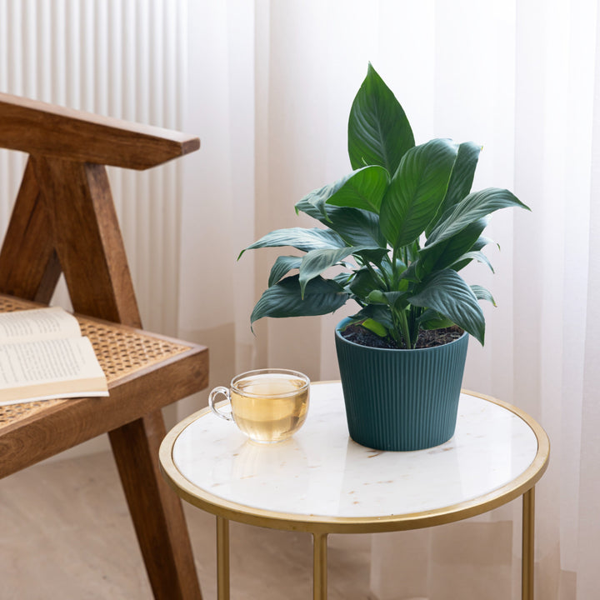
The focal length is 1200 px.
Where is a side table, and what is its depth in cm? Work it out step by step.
Position in the image: (357, 475)
Edge pixels: (167, 478), (543, 472)
Apparent size = sqrt((543 - 167)^2 + (478 - 472)^2) = 376 px
Real size ≈ 40.6 cm
Depth = focal length * real size / apparent size = 1200 * 40.6 / 376 = 129.6 cm
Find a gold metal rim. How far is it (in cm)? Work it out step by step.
Position in the image: (356, 522)
Edge pixels: (179, 495), (539, 478)
Apparent size = sqrt((539 - 179)^2 + (495 - 478)^2) = 360 px
Real size ≈ 36.4 cm
Depth = focal length * real size / apparent size = 1200 * 36.4 / 360 = 121.3 cm
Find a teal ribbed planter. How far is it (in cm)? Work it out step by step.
Position in the image: (401, 392)
Edge pixels: (342, 387), (459, 396)
Apparent size = sqrt((459 - 342)^2 + (396 - 387)^2) = 117 px
Real size ≈ 12.9 cm
Depth = focal length * real size / apparent size = 1200 * 12.9 / 117 = 132.3 cm
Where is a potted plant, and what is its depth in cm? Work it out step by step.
Position in the image: (393, 271)
Edge pixels: (370, 64), (397, 447)
Apparent size = sqrt((397 - 370)^2 + (447 - 64)^2) = 384 px
Real size ≈ 41.9 cm
Depth = focal length * real size / apparent size = 1200 * 41.9 / 384 = 130.9 cm
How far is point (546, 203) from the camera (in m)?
1.624
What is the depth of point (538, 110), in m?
1.597
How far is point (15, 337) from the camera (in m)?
1.681
